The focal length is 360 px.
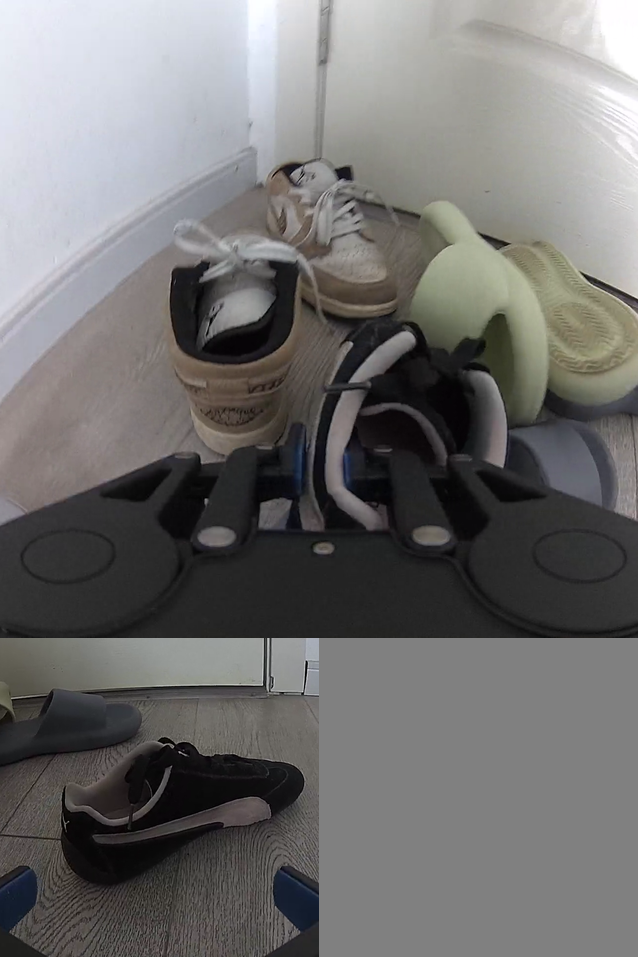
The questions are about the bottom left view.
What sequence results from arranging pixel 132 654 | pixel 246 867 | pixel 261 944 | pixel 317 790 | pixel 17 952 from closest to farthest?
pixel 17 952 → pixel 261 944 → pixel 246 867 → pixel 317 790 → pixel 132 654

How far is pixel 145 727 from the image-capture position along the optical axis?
1.825 feet

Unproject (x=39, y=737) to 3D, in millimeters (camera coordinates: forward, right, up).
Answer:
(464, -165, 80)

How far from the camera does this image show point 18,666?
627mm

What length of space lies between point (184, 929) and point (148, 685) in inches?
18.54

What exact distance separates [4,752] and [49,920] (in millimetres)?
285

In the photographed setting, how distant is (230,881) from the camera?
1.024ft

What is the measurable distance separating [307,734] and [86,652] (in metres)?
0.408

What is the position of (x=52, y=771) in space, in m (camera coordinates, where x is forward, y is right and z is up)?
(0.476, -0.148, 0.035)

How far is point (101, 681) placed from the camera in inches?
24.90

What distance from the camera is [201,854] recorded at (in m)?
0.341

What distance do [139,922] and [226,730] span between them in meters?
0.338

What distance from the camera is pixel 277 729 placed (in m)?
0.520

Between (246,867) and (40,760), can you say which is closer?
(246,867)

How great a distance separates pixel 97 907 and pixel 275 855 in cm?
17.4

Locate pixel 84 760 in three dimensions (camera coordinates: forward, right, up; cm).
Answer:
(49.1, -10.5, 5.2)

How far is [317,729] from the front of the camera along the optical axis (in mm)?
513

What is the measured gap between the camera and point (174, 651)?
584 mm

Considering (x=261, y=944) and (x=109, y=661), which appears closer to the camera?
(x=261, y=944)

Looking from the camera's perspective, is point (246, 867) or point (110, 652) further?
point (110, 652)

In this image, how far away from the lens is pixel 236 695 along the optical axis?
619 millimetres

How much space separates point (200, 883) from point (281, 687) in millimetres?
434

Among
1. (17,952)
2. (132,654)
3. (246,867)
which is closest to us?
(17,952)
